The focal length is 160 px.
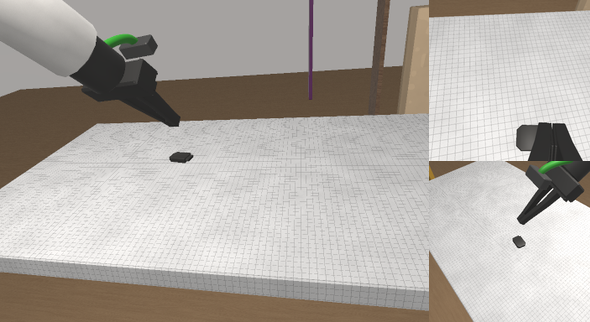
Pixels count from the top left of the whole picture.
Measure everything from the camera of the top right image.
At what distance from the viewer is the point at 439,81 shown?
0.24m

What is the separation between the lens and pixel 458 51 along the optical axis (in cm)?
26.2

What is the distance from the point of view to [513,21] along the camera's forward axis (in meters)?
0.29

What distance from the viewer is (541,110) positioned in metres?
0.21

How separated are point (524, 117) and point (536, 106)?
2.3 cm

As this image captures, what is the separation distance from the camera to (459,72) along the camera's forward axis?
243mm

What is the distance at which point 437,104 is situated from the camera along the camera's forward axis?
0.22m

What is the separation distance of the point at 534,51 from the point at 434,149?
189 millimetres

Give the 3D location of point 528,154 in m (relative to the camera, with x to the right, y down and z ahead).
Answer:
(0.023, 0.087, 0.185)

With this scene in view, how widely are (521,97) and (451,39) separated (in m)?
0.15

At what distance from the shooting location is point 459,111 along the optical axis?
0.706ft

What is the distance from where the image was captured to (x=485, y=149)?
7.51 inches

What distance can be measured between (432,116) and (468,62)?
87 millimetres

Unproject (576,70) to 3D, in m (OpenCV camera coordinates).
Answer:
(0.107, -0.016, 0.238)
